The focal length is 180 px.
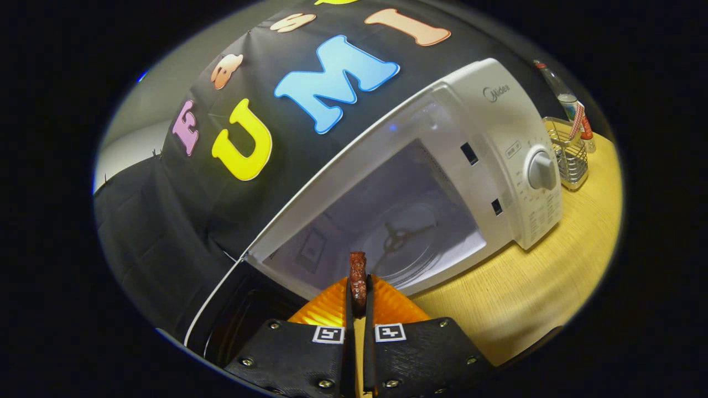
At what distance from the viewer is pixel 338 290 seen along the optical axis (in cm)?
11.0

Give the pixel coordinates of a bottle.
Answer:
(567,99)

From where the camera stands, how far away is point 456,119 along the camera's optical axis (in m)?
0.11

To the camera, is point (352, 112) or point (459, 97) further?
point (352, 112)

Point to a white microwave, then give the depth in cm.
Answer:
(497, 127), 8.8 cm

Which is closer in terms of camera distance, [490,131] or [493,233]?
[490,131]

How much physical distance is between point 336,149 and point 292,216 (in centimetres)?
41.9

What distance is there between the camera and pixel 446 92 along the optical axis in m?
0.09

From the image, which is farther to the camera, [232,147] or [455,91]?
[232,147]

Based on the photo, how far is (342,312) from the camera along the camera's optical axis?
8.4 centimetres

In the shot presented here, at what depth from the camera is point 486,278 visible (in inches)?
7.07

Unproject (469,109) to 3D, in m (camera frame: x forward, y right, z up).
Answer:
(0.092, 0.078, 0.078)

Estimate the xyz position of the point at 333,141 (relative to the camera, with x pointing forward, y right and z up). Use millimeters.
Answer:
(524, -81, 231)

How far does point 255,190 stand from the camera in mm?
621

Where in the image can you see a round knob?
[541,170]

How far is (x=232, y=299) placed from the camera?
0.453 feet

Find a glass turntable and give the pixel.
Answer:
(409, 243)

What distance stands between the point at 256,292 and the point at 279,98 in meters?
0.63

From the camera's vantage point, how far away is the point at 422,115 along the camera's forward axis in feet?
0.38

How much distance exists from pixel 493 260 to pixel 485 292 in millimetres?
55

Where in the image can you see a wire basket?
(569,155)

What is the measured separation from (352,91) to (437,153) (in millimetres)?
459

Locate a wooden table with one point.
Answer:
(531, 293)
